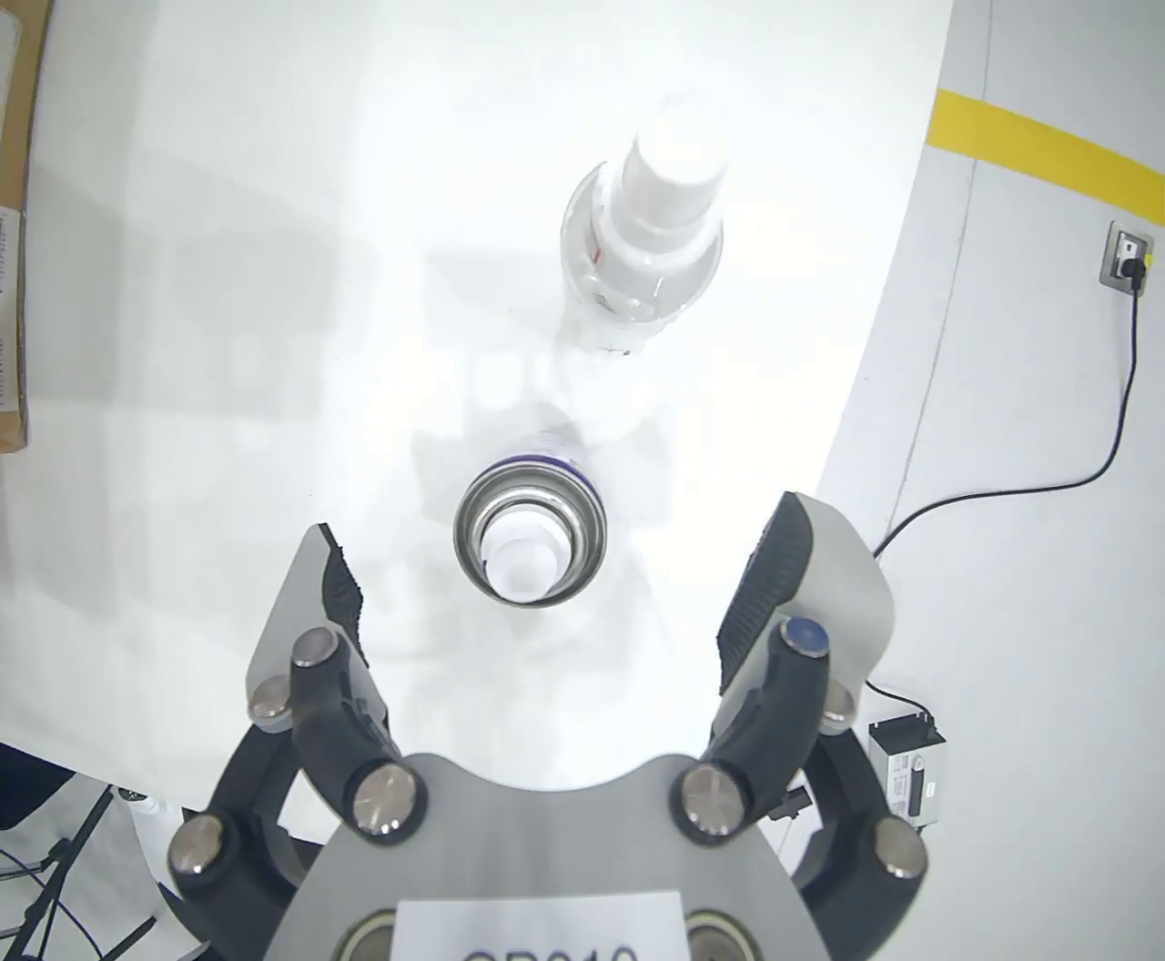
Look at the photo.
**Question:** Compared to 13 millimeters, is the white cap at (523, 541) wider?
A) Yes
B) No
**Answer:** A) Yes

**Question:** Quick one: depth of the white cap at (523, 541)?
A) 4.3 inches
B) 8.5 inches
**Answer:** A) 4.3 inches

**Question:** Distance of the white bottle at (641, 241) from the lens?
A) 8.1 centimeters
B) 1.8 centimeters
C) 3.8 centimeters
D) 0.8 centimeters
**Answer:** A) 8.1 centimeters

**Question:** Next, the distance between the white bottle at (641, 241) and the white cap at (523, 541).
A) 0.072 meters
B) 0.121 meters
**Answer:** A) 0.072 meters

